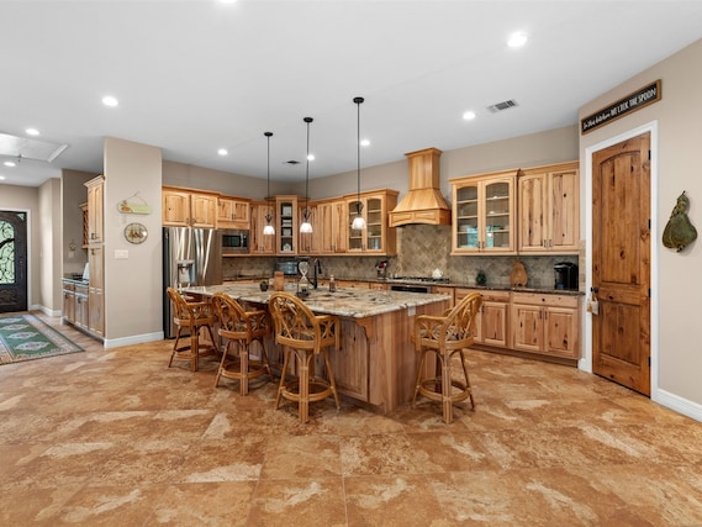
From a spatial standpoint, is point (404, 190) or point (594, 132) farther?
point (404, 190)

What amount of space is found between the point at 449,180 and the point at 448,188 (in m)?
0.35

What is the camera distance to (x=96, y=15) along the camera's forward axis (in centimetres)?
264

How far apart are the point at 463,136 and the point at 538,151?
3.32 ft

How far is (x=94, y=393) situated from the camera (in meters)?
3.58

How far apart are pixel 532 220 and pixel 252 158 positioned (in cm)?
445

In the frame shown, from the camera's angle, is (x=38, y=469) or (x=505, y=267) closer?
(x=38, y=469)

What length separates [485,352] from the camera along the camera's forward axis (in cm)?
516

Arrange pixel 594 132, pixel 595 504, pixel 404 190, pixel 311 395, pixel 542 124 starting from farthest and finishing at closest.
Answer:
pixel 404 190 → pixel 542 124 → pixel 594 132 → pixel 311 395 → pixel 595 504

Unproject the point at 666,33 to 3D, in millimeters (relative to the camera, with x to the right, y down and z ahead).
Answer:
(2413, -1755, 2966)

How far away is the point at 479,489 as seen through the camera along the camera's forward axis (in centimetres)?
214

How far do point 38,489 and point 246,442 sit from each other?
1.15m

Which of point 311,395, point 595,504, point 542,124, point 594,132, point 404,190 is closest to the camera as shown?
point 595,504

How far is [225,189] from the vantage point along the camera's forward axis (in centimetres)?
744

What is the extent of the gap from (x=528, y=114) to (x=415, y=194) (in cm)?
196

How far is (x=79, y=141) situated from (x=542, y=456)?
657cm

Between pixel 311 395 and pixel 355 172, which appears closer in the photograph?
pixel 311 395

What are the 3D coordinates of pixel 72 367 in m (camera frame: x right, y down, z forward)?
(-3.25, 1.21, 4.41)

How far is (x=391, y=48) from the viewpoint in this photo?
10.2 feet

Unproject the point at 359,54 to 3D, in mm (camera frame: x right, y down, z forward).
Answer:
(70, -1736, 3190)

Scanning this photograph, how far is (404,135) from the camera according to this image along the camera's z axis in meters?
5.28

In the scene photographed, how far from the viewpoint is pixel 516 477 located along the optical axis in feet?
7.39

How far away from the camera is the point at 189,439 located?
2677 millimetres
